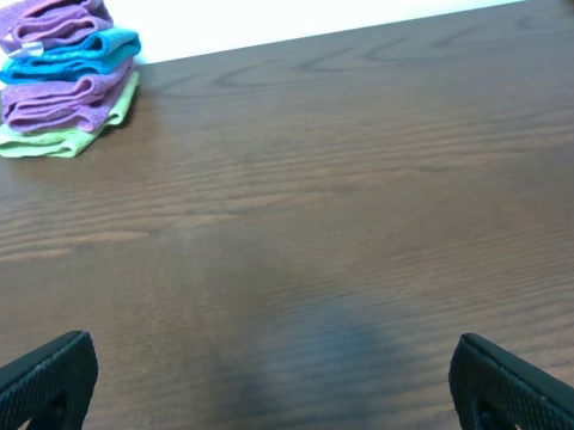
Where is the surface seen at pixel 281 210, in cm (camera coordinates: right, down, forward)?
(-0.5, -0.3, 32.5)

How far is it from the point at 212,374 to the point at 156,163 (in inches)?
9.03

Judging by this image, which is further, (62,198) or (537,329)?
(62,198)

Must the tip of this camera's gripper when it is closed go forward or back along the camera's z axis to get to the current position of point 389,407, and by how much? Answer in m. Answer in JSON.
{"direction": "forward", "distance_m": 0.118}

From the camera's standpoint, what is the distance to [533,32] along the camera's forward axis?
1.844ft

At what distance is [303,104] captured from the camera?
0.449 metres

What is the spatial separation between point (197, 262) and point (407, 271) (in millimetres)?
152

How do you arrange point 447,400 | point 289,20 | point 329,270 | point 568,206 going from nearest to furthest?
point 447,400, point 329,270, point 568,206, point 289,20

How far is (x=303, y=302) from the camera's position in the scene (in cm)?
26.2

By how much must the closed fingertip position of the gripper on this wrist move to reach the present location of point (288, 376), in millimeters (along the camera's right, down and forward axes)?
(6, 61, 131)

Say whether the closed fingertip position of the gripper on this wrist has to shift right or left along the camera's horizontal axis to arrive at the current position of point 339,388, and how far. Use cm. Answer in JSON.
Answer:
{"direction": "right", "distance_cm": 3.4}

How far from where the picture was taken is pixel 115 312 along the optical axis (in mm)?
262

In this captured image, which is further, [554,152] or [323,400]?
[554,152]

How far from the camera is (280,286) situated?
0.272 m

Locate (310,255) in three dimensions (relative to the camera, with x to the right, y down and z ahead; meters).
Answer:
(0.017, 0.030, 0.291)

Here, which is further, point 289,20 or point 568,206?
point 289,20

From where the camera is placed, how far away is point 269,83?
493 millimetres

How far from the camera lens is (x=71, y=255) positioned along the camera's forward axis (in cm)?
30.0

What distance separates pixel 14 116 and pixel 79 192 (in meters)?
0.115

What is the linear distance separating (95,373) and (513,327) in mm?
241

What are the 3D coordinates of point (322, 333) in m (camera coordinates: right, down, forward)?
(0.022, 0.075, 0.245)

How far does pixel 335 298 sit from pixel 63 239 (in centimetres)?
22.5

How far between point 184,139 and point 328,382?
0.289 metres

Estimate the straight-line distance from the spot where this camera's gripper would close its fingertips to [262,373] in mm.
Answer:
147

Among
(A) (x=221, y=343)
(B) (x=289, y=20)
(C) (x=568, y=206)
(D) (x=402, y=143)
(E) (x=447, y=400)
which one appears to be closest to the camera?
(E) (x=447, y=400)

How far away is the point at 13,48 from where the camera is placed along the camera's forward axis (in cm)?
38.3

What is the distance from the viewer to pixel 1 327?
25.5cm
